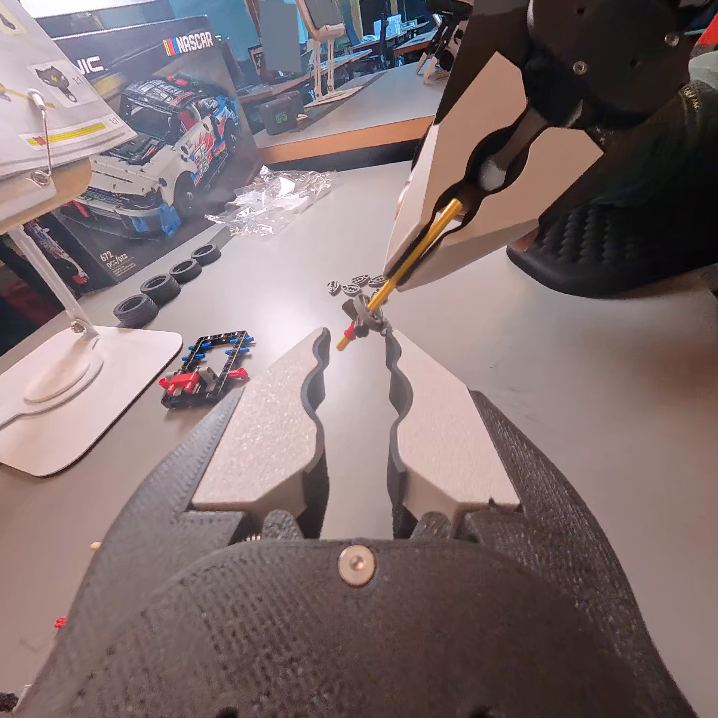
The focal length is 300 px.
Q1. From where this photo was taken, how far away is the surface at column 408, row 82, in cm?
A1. 93.0cm

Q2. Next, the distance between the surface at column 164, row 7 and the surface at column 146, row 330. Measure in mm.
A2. 542mm

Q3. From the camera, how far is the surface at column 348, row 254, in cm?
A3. 39.7cm

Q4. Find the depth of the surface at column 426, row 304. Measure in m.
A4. 0.296m

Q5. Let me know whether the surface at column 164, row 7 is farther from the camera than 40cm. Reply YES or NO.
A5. YES

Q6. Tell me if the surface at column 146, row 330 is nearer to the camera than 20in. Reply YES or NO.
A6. YES

